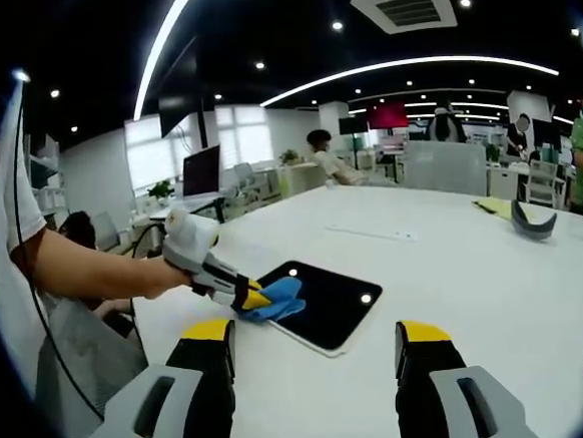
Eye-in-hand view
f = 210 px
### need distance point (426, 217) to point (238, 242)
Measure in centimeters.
approximately 60.1 cm

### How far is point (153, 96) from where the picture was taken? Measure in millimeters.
approximately 2909 mm

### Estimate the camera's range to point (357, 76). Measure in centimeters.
approximately 389.6 cm

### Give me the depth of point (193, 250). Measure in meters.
approximately 0.250 m

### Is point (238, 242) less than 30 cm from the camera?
no

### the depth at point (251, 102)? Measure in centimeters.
approximately 491.6 cm

